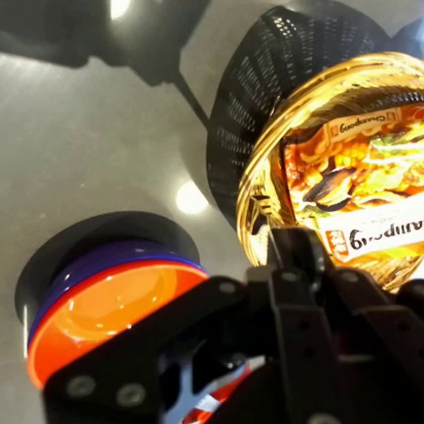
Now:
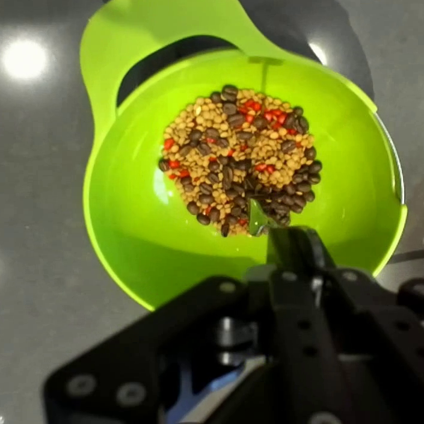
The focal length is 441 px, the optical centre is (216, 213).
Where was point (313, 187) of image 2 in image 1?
out of view
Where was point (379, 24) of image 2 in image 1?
out of view
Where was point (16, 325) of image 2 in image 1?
out of view
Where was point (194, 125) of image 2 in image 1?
out of view
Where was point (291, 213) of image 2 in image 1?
out of view
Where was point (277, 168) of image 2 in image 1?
out of view
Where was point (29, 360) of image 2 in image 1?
out of view
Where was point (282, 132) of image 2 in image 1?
out of view
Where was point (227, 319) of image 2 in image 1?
on the gripper
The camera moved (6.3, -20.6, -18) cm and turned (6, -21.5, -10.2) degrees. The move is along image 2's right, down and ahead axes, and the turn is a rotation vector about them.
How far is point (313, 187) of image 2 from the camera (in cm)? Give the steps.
Same point in image 1: out of view, so can't triangulate
Depth: about 33.0 cm
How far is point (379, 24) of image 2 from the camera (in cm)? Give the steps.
Same point in image 1: out of view, so can't triangulate
Depth: about 28.8 cm
